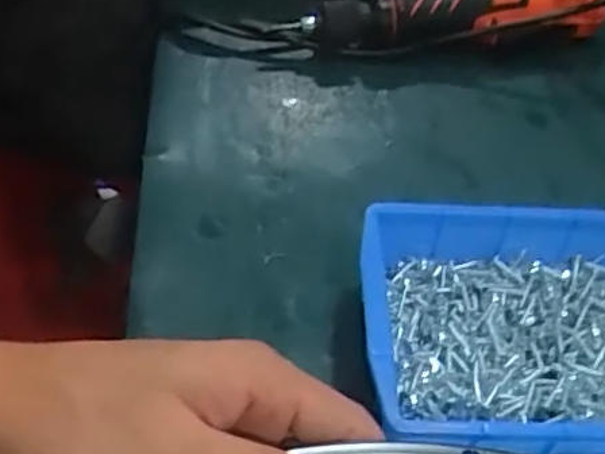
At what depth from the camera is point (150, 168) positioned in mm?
495

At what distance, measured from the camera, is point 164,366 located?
10.26 inches

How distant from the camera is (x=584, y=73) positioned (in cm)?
60.8

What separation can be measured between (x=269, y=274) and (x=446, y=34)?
0.252m

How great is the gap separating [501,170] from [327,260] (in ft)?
0.587

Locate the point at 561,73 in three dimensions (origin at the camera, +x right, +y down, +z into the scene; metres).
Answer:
(0.197, -0.117, 0.604)

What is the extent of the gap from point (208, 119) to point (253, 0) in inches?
5.22

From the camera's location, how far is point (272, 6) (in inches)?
23.28

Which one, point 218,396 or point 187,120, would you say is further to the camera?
point 187,120

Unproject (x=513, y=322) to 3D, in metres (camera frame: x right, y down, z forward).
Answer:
(0.114, 0.052, 0.421)

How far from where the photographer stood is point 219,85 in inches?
21.88

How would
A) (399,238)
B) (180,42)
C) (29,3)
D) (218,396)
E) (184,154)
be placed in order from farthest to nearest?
(29,3) > (180,42) > (184,154) > (399,238) > (218,396)

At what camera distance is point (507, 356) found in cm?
40.9

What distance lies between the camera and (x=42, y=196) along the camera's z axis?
90.7 cm

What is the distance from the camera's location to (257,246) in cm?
46.4

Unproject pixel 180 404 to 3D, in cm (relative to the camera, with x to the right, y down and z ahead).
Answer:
(-4.1, 5.9, 25.3)

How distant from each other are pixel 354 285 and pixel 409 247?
0.042 m

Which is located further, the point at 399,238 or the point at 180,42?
the point at 180,42

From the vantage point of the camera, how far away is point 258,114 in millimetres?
535

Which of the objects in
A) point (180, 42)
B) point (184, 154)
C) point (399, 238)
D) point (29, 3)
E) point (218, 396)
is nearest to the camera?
point (218, 396)

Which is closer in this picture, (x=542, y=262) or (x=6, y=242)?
(x=542, y=262)

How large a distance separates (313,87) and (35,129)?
382mm

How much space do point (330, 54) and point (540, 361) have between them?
0.287m
